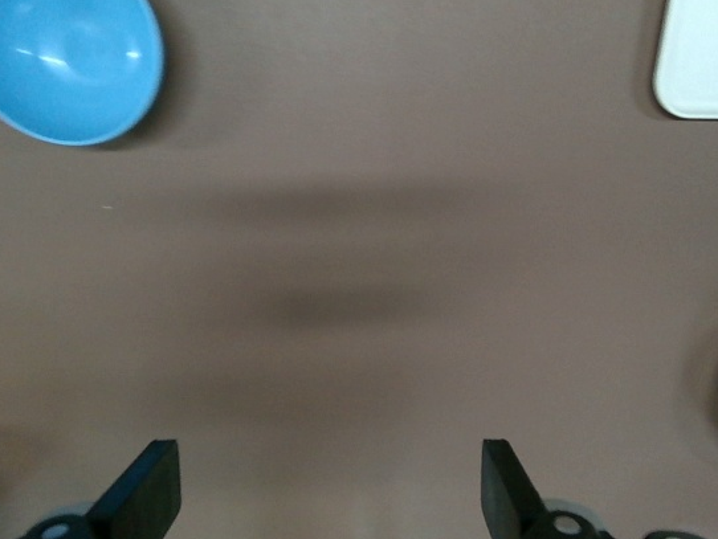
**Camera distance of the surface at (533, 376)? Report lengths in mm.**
about 507 mm

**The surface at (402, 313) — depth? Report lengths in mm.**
about 477 mm

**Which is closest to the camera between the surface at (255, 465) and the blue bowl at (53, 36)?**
the blue bowl at (53, 36)

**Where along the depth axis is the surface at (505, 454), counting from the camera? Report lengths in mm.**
about 137 mm

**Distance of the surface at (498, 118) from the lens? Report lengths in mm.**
about 422 mm

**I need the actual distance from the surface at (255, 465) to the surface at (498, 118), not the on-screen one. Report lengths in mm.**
about 407 mm

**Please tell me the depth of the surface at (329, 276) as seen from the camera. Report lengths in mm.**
about 461 mm

